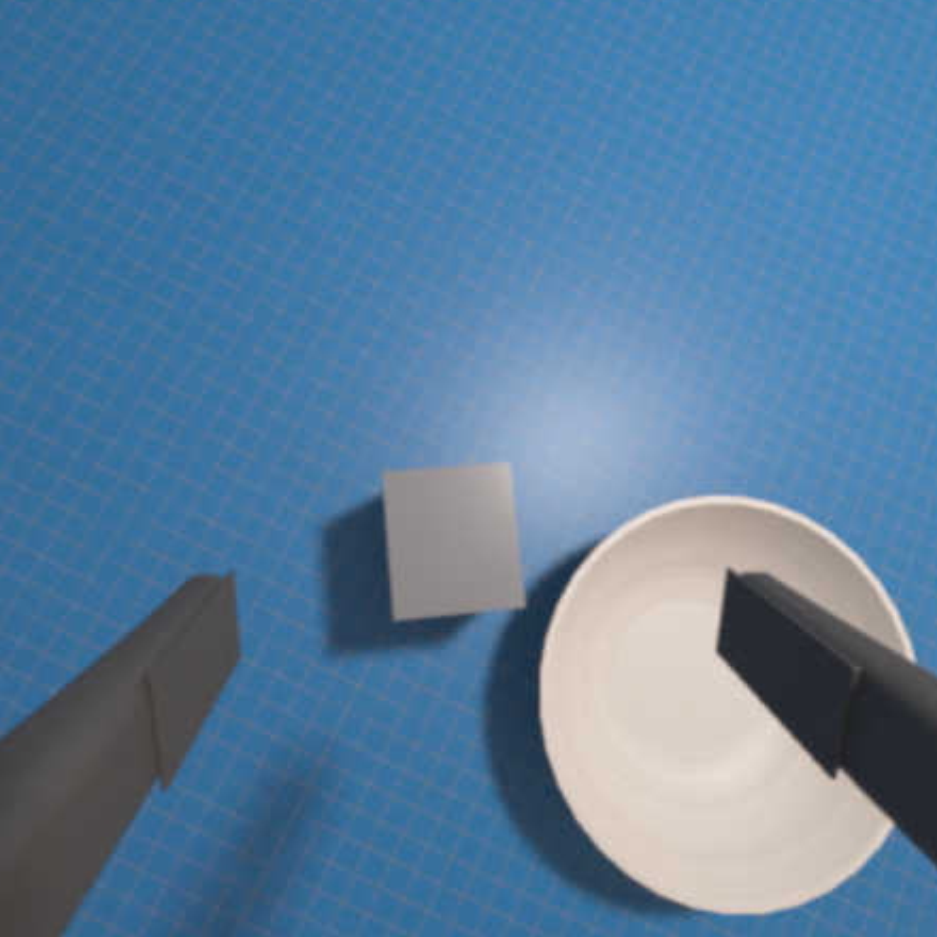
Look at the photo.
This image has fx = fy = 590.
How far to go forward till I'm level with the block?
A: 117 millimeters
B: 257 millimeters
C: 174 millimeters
A: 117 millimeters
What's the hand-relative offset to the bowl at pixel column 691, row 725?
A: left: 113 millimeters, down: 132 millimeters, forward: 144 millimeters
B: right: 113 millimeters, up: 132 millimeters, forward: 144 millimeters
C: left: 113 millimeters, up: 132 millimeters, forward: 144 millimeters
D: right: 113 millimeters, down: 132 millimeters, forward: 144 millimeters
D: right: 113 millimeters, down: 132 millimeters, forward: 144 millimeters
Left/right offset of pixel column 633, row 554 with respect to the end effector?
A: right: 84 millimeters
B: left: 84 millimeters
A: right: 84 millimeters
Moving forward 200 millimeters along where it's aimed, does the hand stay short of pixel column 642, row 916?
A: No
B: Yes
A: No
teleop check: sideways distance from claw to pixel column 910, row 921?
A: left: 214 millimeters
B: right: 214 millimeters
B: right: 214 millimeters
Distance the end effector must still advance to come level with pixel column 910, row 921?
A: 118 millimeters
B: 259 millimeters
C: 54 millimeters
A: 118 millimeters
